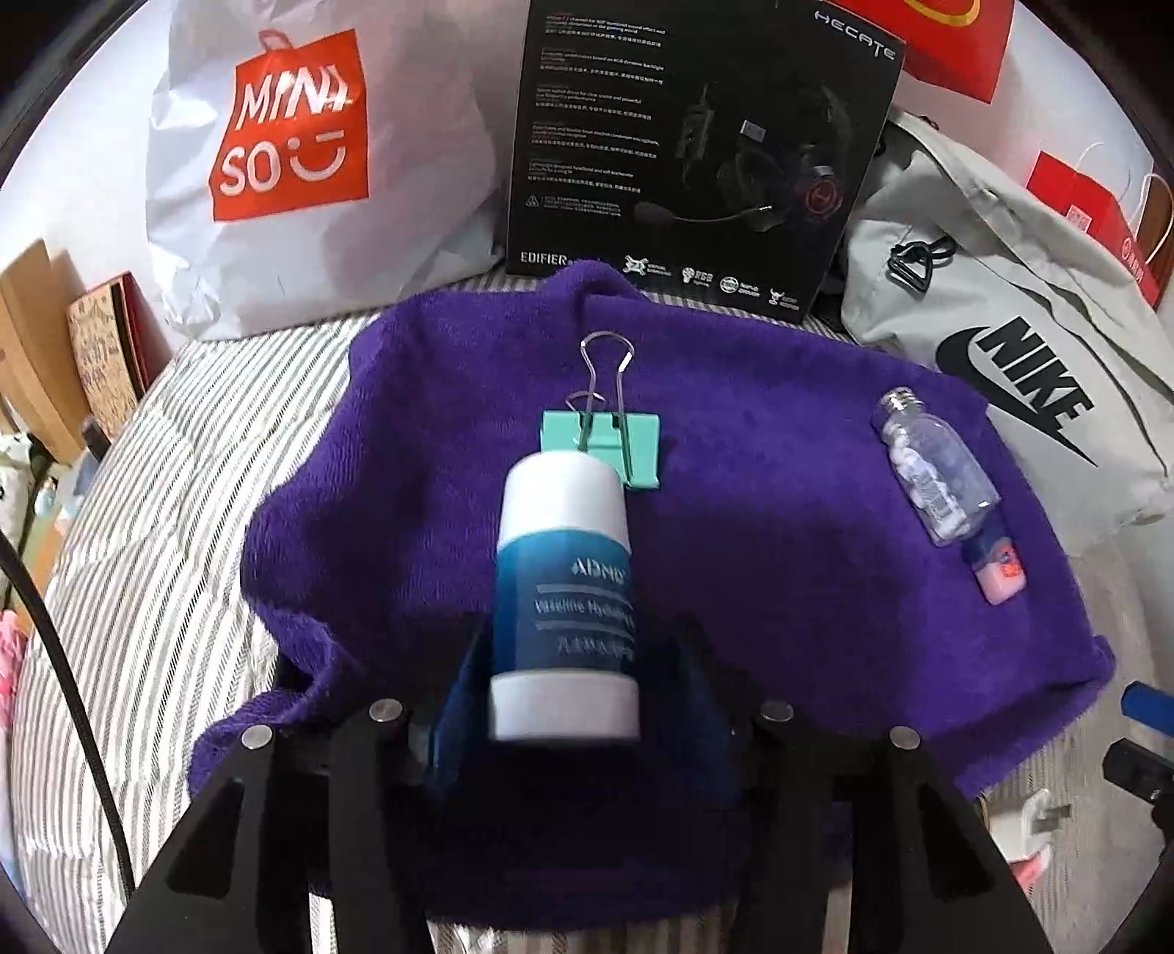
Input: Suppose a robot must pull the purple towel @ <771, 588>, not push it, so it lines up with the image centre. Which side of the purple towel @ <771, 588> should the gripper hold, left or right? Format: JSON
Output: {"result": "left"}
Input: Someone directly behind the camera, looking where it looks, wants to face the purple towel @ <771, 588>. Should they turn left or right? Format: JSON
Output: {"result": "right"}
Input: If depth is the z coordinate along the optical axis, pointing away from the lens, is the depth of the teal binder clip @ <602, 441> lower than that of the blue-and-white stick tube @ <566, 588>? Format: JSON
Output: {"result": "no"}
